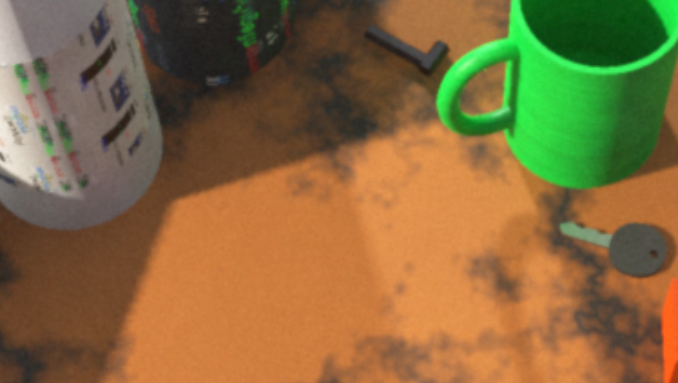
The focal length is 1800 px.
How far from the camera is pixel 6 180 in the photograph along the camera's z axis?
0.832 metres

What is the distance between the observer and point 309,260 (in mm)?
854

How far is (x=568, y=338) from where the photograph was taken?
0.831m

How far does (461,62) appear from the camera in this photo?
0.796 meters
